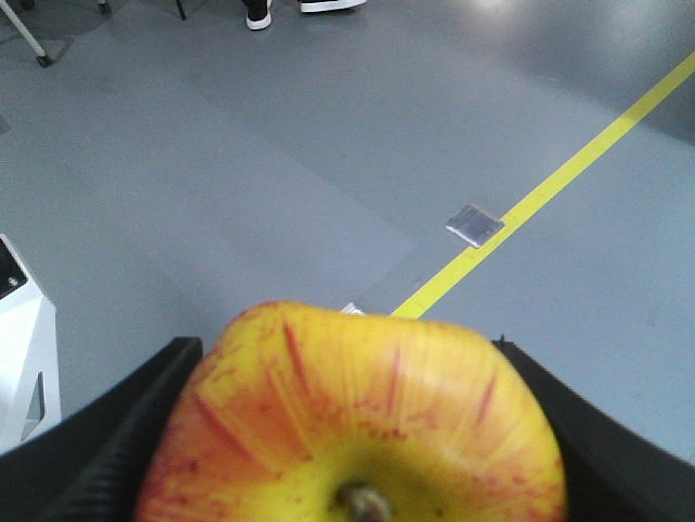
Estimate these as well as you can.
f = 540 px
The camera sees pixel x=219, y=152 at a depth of 1.8 metres.
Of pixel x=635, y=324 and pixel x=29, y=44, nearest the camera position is pixel x=635, y=324.
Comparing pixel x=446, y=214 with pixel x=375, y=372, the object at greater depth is pixel x=446, y=214.
